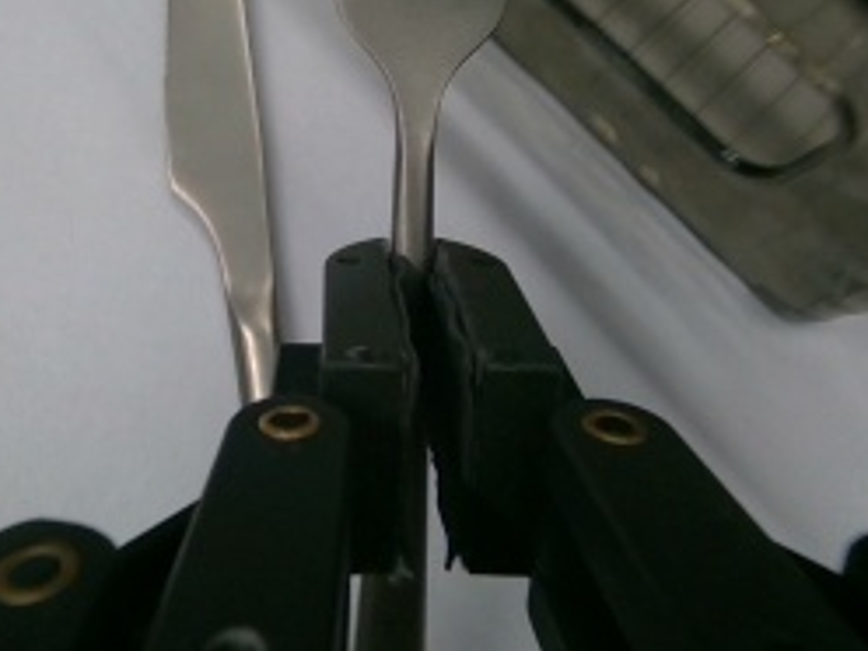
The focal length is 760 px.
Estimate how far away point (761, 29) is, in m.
0.176
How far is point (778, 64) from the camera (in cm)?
17.4
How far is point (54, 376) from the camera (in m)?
0.159
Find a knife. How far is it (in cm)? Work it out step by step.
Pixel: (215, 166)
Edge pixels: (168, 119), (258, 110)
Apparent span = √((258 - 168)² + (119 - 110)²) = 90 px
True span ≈ 2.0 cm
Depth = focal length · true span / apparent span = 760 · 2.0 / 90 = 16.9 cm
